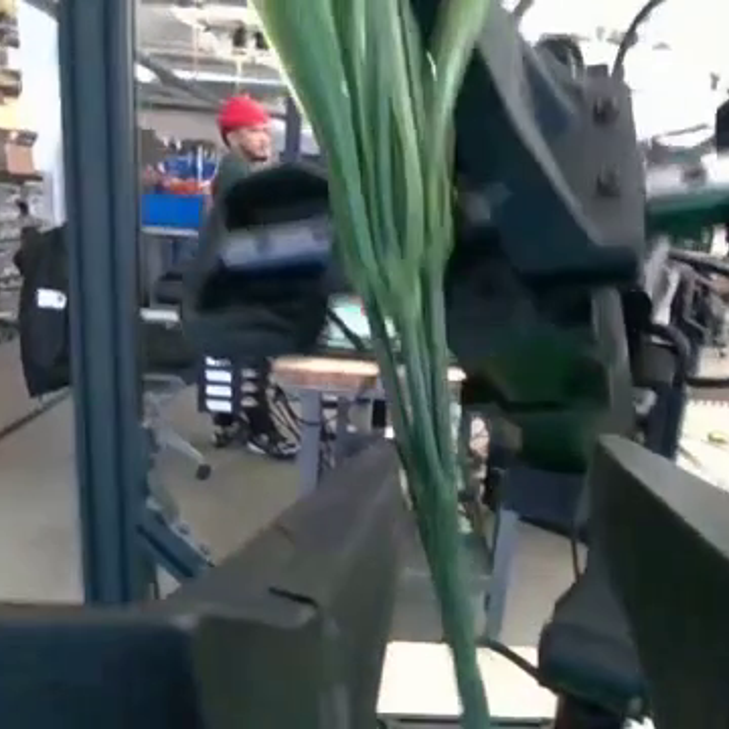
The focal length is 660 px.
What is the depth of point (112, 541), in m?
0.441
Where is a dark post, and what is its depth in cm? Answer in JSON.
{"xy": [98, 102], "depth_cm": 38.4}
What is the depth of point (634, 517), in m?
0.089
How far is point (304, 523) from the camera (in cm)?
7.4
